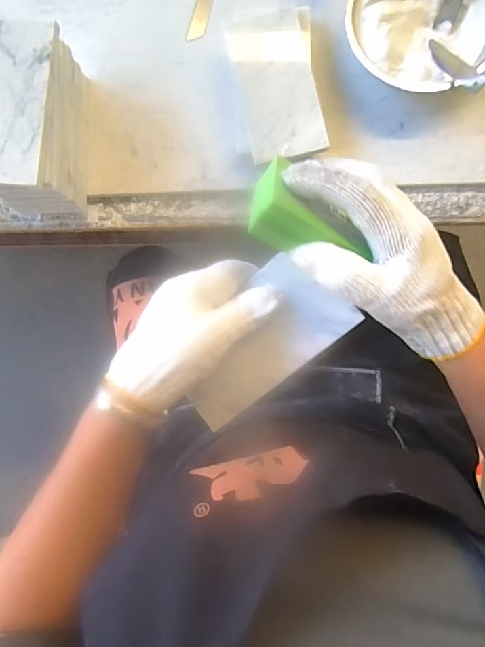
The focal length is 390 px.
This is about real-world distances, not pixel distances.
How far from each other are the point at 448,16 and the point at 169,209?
0.345 m

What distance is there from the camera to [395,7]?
36.8cm

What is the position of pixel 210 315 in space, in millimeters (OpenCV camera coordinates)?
(-22, -7, 273)

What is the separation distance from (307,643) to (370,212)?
225 mm

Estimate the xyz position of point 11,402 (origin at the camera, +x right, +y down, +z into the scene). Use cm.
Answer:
(-77.5, 26.1, 134.1)

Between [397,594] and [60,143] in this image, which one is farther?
[60,143]

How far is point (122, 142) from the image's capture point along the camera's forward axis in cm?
42.1

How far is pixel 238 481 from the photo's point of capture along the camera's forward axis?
26.5 centimetres

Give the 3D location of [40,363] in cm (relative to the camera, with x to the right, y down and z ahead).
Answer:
(-68.6, 13.1, 135.1)

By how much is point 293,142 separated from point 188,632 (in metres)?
0.382

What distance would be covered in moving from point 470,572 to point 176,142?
43.2 centimetres

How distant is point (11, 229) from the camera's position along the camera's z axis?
0.456 metres

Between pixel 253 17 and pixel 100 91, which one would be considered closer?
pixel 253 17

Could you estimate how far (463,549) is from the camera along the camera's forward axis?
20.6 cm

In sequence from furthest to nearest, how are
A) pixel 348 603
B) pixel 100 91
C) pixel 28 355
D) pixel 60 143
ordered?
pixel 28 355 > pixel 100 91 > pixel 60 143 > pixel 348 603

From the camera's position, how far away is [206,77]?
419 millimetres

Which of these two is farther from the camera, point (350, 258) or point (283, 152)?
point (283, 152)

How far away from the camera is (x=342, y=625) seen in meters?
0.189

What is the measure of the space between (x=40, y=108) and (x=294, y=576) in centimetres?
40.8

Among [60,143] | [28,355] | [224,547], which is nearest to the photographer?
[224,547]

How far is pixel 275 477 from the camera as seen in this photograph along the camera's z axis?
0.267 metres

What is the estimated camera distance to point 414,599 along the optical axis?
7.66 inches

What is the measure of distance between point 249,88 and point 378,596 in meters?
0.413
